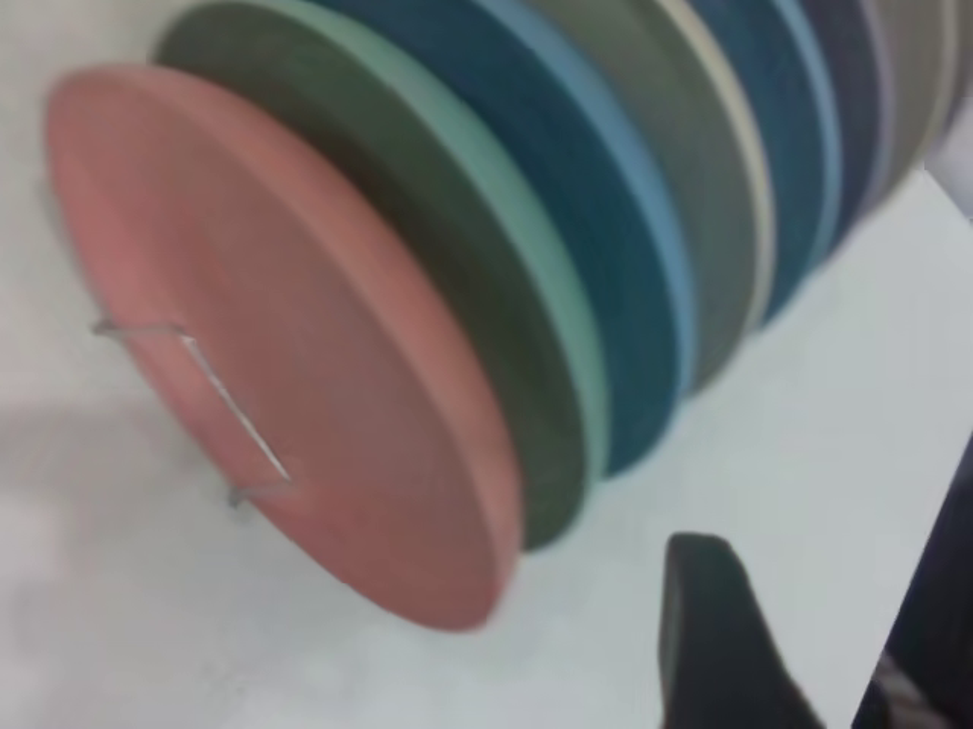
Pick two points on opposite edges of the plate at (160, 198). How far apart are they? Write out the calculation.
Real size ≈ 17.5 cm
Opposite edges: (83, 72), (501, 593)
Apparent size = √((501 − 83)² + (593 − 72)²) = 668 px
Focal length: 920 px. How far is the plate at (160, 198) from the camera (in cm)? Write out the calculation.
Depth = focal length × real size ÷ apparent size = 920 × 17.5 ÷ 668 = 24.1 cm
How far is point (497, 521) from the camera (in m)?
0.236
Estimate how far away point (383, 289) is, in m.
0.210
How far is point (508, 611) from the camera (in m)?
0.433
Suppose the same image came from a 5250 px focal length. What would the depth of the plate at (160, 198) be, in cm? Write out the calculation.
Depth = focal length × real size ÷ apparent size = 5250 × 17.5 ÷ 668 = 137.5 cm
